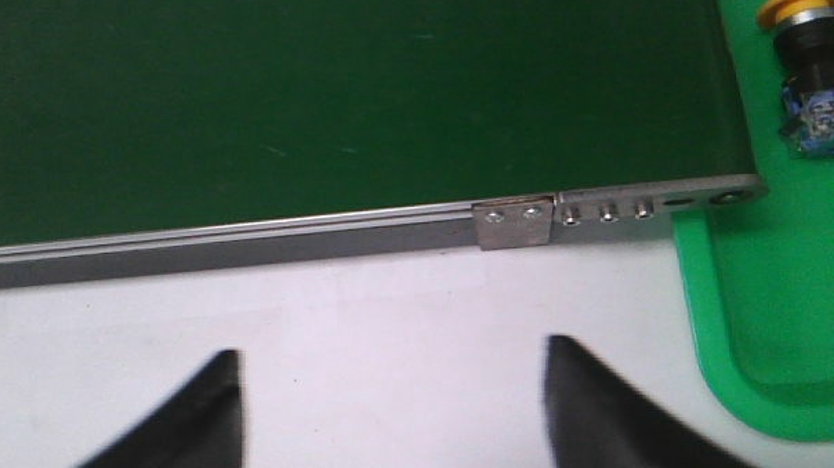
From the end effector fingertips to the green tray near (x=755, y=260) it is two hundred sixty-one millimetres.
